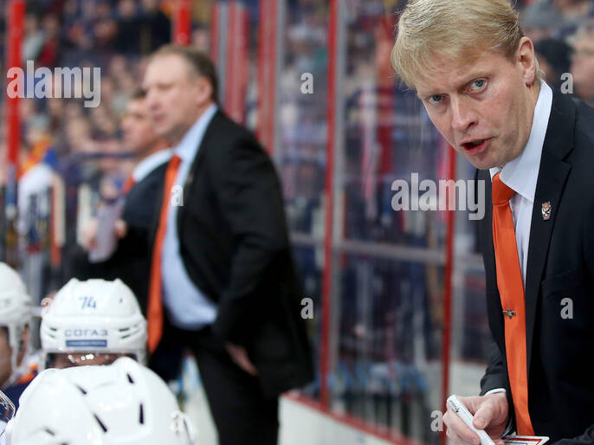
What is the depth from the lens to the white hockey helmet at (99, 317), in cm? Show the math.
Opposite edges: (40, 325), (146, 325)
Actual size across the view ≈ 29.5 cm
Size in pixels = 146 - 40 = 106 px
Focal length ≈ 1050 px
Distance from the camera = focal length * actual size / size in pixels = 1050 * 29.5 / 106 = 292.2 cm
